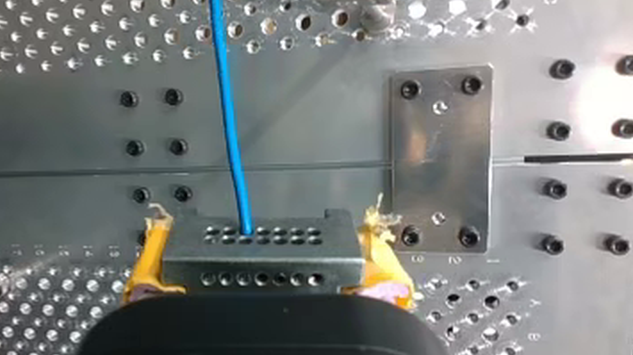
the small screwed plate z distance from camera: 292 mm.
the small screwed plate grip opening: 51 mm.
the small screwed plate tip-to-tip length: 98 mm.
